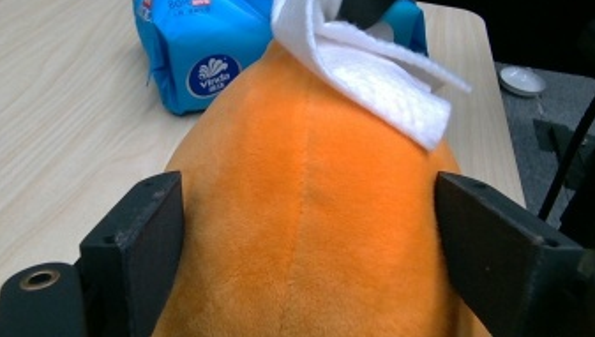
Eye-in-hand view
Distance of the spot at (444, 232) from the lens? (in centimetres) Answer: 8.8
Distance of the soft orange plush toy at (315, 251) from the lens? (in centimetres) Answer: 7.7
Distance of the spot at (52, 232) from the lens? (in centimetres) Answer: 19.5
Distance of the spot at (78, 170) from the lens? (in centimetres) Answer: 22.5
Distance of the spot at (560, 150) from the lens? (in centimetres) Answer: 131.2
Distance of the spot at (309, 265) from the lens? (in centimetres) Answer: 7.6
I'm wondering how far the soft orange plush toy at (315, 251) is from the spot at (52, 232). (in centimetres) Answer: 17.9
Depth of the spot at (251, 6) from the viewer? (in centimetres) Answer: 24.5
